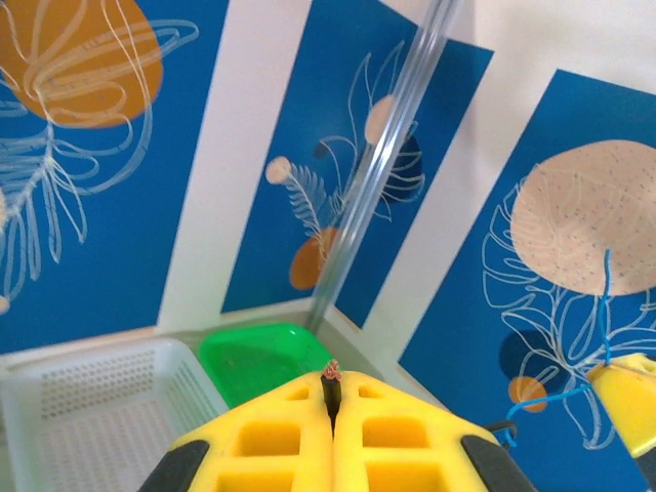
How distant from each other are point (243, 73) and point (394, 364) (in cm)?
63.6

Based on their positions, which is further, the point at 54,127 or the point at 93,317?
the point at 93,317

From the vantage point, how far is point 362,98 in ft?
2.437

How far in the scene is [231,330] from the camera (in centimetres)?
80.3

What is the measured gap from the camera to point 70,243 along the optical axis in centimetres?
53.0

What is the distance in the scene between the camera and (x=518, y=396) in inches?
27.15

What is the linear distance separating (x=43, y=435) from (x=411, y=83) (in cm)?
85.2

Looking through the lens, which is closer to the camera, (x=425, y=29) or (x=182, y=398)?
(x=182, y=398)

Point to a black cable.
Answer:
(330, 387)

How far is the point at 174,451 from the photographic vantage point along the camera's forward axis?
0.202 ft

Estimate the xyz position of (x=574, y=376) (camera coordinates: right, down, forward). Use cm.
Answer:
(38.8, 20.7, 63.0)

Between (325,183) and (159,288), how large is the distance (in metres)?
0.360

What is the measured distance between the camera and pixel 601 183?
0.597m

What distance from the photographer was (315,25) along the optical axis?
0.600 meters

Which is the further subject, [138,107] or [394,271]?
[394,271]

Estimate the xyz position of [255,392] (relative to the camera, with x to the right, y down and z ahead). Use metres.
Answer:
(-0.146, 0.294, 0.807)

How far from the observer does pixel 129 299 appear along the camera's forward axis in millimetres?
639

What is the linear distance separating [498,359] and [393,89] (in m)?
0.540
